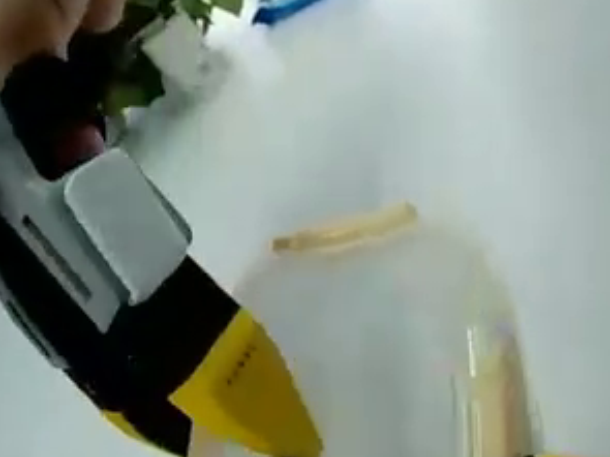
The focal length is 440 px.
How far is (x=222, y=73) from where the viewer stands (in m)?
0.614

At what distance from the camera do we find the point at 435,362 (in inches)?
7.58

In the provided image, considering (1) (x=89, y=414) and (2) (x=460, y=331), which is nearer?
(2) (x=460, y=331)

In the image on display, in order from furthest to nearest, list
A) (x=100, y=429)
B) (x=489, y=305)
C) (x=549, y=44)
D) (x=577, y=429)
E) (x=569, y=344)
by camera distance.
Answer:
(x=100, y=429)
(x=549, y=44)
(x=489, y=305)
(x=569, y=344)
(x=577, y=429)

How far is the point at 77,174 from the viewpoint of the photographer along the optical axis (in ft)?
0.277

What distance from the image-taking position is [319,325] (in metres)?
0.244

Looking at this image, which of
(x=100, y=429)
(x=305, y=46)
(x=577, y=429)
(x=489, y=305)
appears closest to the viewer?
(x=577, y=429)

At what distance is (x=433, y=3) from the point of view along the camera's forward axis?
0.411m

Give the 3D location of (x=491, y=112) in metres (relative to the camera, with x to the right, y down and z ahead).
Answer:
(0.122, -0.080, 0.269)

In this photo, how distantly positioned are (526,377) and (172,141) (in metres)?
0.509

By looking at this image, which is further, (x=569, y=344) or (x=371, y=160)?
(x=371, y=160)

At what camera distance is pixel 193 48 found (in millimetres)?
547

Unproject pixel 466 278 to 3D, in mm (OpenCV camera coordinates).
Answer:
(81, 25, 210)

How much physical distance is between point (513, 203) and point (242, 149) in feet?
0.905

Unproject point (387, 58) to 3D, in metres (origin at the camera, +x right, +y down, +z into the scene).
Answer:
(0.071, -0.159, 0.383)

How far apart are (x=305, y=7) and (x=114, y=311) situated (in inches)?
24.55

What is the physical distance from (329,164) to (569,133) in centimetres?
17.3

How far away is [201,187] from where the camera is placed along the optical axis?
42.6cm

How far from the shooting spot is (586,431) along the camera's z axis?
0.445 ft

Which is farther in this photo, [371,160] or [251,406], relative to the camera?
[371,160]

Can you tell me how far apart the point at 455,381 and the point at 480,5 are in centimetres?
35.5

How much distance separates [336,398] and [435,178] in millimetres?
144

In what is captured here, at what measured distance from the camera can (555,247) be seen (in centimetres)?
19.0
